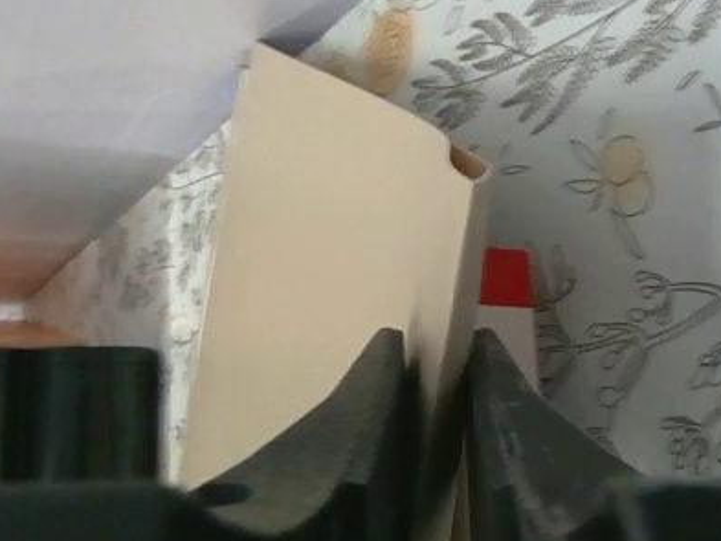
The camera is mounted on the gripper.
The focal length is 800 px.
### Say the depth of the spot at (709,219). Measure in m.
0.136 m

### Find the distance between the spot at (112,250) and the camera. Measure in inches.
20.9 in

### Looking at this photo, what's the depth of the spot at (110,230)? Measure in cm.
54.0 cm

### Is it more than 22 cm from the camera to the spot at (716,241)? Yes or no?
no

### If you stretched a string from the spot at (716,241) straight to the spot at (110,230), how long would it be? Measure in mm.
464 mm

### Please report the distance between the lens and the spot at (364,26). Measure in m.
0.252 m

